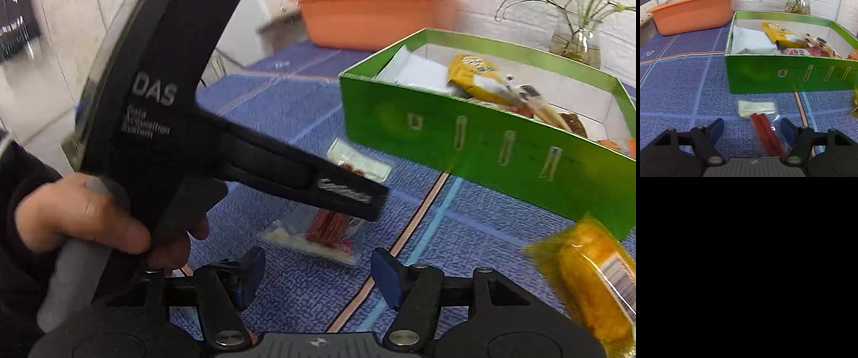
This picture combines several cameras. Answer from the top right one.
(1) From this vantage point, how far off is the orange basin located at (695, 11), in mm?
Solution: 323mm
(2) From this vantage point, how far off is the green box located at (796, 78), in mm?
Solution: 179mm
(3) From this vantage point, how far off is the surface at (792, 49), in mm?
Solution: 218mm
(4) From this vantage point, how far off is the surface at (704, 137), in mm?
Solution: 81mm
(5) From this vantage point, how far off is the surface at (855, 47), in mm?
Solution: 227mm
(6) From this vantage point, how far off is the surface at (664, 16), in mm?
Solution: 314mm
